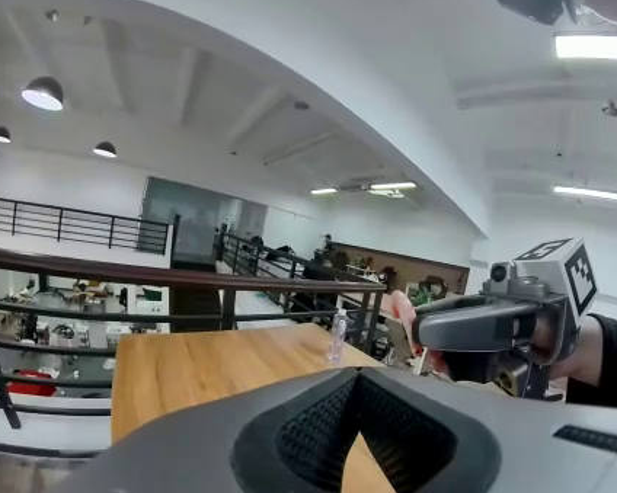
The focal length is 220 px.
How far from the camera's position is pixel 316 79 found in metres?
1.05

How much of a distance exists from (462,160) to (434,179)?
36.94 inches

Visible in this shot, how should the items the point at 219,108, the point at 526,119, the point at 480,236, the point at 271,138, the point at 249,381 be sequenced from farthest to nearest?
the point at 271,138 > the point at 219,108 > the point at 480,236 > the point at 526,119 > the point at 249,381

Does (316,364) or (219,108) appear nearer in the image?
(316,364)

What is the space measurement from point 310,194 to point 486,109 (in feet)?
17.18

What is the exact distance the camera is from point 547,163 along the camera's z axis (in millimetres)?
1991

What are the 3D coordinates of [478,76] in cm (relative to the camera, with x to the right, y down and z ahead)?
(162.2, -185.1, 154.6)

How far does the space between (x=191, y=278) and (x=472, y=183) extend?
11.031 ft

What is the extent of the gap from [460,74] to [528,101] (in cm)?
83.2

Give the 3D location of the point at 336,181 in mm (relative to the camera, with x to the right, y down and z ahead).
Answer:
(730, -1799, 5912)

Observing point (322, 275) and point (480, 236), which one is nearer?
point (322, 275)

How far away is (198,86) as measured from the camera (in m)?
3.43

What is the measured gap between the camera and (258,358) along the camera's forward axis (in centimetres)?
78.1

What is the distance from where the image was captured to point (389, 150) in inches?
60.36

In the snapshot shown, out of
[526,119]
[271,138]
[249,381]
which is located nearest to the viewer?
[249,381]

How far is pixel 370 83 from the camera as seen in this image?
1282 millimetres

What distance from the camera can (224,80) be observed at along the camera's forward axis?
3.20 meters

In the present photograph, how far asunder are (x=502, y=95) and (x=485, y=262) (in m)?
3.03

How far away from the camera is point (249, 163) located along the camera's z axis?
19.594ft

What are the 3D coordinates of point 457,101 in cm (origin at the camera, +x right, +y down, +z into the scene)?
(163.8, -178.2, 196.0)

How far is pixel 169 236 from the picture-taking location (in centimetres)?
460.0

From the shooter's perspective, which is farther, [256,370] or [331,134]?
[331,134]

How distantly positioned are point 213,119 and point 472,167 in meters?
5.09
